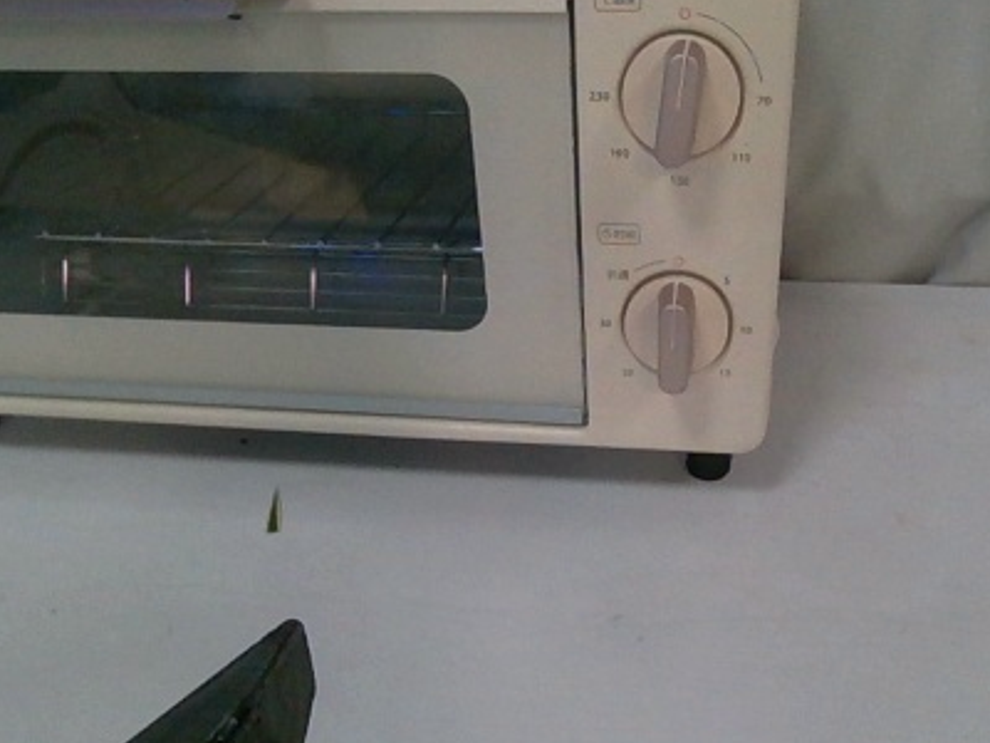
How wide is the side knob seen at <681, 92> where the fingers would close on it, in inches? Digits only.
1.4
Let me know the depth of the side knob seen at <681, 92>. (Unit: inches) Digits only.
11.0
